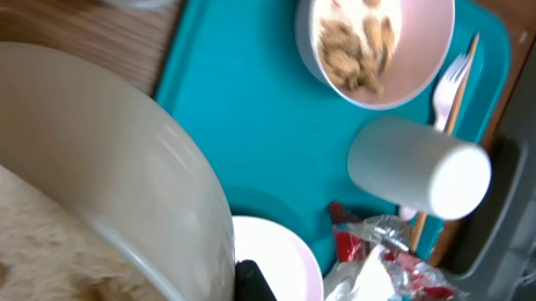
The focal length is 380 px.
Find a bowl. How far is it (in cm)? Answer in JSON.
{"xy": [270, 246], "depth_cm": 32.0}
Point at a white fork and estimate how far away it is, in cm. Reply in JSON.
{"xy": [450, 81], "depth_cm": 34.2}
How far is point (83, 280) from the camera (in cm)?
11.6
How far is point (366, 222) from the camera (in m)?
0.31
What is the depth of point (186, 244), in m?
0.07
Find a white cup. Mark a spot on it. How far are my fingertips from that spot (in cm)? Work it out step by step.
Where the fingertips would meet: pixel (225, 275), depth ≈ 9.5 cm
White cup: pixel (421, 169), depth ≈ 26.7 cm
Ahead = object depth - fingertip depth = 26.7 - 9.5 = 17.2 cm
Right of the fingertips ≈ 13.9 cm
Down from the fingertips ≈ -1.4 cm
Distance = sqrt(ahead^2 + right^2 + down^2) = sqrt(17.2^2 + 13.9^2 + (-1.4)^2) = 22.2 cm
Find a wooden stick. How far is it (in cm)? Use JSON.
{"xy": [476, 38], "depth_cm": 34.4}
